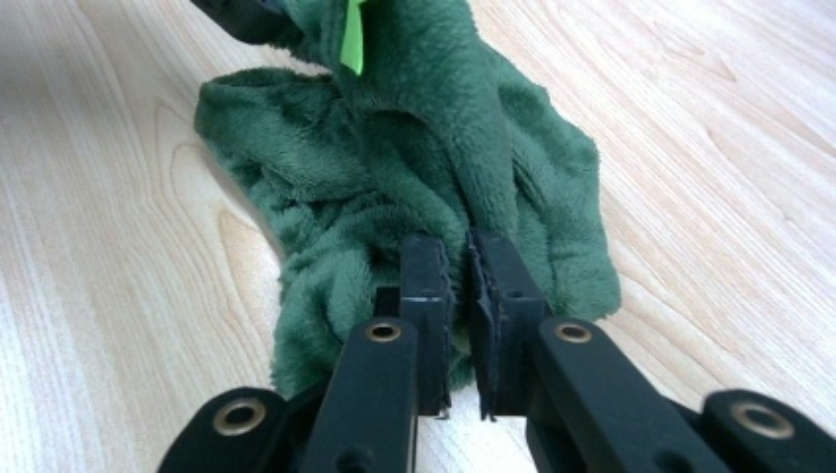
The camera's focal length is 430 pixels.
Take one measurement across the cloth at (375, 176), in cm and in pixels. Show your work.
Real size ≈ 11.7 cm
Opposite edges: (257, 206), (572, 126)
Apparent size = √((572 - 257)² + (206 - 126)²) = 325 px
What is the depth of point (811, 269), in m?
0.189
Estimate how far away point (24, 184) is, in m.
0.172
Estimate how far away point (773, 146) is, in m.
0.224
